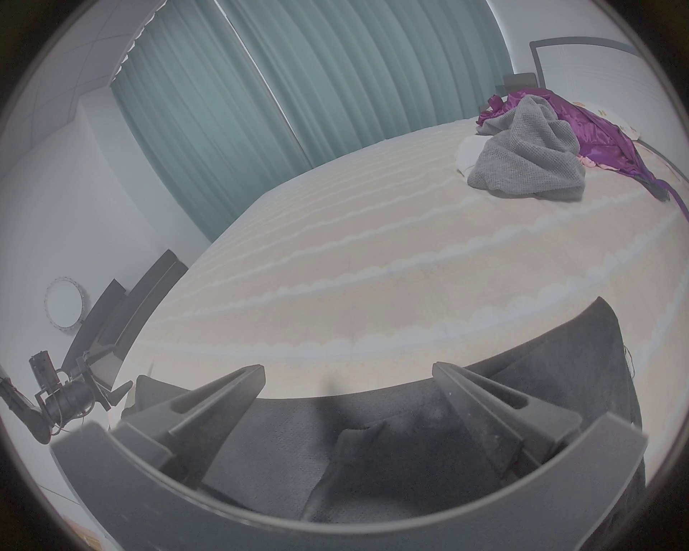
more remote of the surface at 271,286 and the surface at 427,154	the surface at 427,154
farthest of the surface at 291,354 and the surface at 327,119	the surface at 327,119
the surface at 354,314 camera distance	6.3 inches
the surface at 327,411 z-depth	4.1 inches
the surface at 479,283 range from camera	5.0 inches
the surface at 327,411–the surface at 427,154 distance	21.1 inches
